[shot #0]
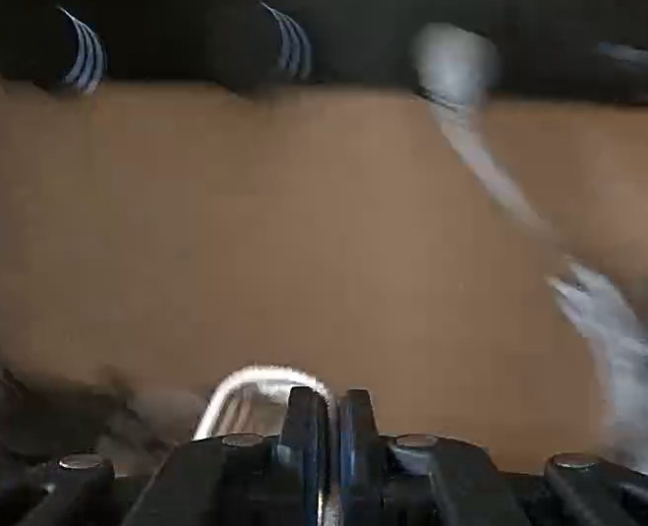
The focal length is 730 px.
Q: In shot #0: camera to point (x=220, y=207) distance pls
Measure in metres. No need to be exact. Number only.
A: 0.49
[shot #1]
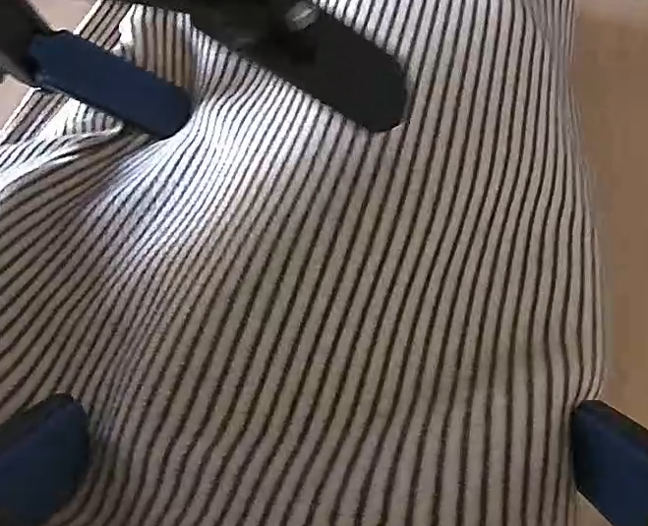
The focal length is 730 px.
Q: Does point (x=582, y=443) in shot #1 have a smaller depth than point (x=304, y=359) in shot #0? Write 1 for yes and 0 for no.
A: 1
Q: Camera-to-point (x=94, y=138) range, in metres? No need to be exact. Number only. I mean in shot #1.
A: 0.22
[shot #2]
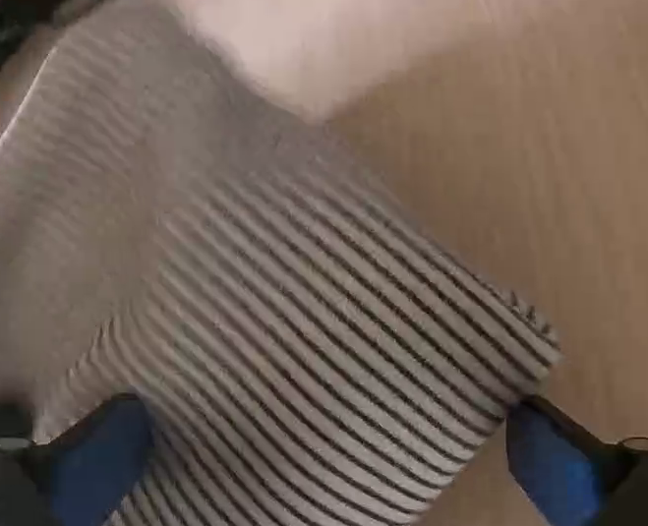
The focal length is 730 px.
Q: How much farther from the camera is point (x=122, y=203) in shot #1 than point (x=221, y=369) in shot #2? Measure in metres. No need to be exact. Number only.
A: 0.07
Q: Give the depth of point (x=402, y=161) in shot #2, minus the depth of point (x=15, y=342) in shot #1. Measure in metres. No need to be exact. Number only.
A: 0.06
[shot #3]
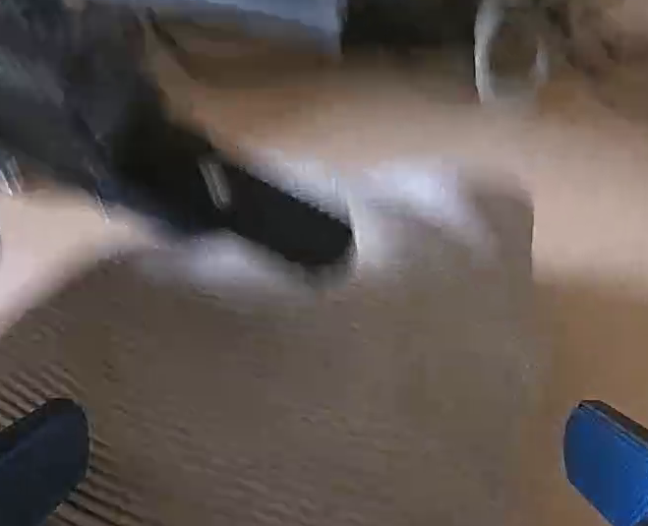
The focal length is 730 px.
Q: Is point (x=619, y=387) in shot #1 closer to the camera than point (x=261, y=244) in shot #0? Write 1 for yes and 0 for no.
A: 1
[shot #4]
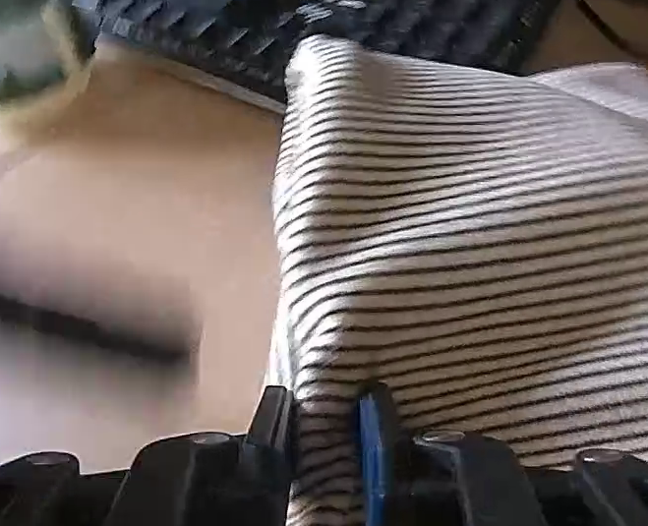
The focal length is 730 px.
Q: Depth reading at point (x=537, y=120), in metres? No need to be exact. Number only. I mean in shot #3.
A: 0.38
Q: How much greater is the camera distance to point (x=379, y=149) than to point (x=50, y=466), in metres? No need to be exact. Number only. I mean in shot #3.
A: 0.26
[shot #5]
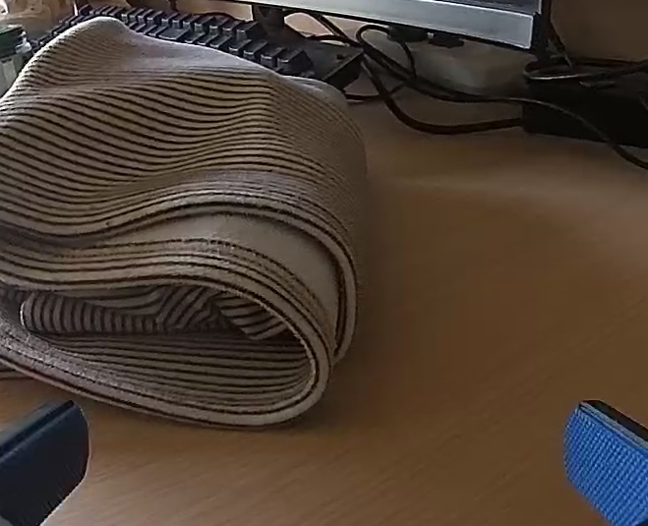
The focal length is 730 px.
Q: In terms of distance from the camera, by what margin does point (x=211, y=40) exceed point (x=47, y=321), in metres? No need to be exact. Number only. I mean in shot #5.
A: 0.28
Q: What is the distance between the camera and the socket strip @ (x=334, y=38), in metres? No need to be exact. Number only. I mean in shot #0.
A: 0.42
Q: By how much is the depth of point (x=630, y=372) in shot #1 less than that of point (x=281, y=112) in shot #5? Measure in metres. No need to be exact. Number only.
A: 0.10
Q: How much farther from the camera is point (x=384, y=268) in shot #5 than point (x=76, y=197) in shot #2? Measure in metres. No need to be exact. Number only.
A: 0.16
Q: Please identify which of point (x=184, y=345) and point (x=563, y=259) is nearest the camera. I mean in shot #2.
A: point (x=184, y=345)
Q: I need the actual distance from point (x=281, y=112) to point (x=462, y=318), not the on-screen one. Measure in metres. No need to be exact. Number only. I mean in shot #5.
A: 0.11
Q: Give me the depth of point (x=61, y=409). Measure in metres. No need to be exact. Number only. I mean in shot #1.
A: 0.12
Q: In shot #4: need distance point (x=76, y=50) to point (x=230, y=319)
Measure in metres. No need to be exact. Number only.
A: 0.19
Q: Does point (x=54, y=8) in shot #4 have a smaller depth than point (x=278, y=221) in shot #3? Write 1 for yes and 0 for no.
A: 0
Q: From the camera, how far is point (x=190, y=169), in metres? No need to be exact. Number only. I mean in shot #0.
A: 0.49
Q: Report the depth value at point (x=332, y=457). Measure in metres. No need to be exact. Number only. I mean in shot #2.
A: 0.12
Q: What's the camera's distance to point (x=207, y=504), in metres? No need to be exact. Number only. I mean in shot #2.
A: 0.13
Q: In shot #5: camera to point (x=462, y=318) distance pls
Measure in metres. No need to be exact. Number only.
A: 0.27
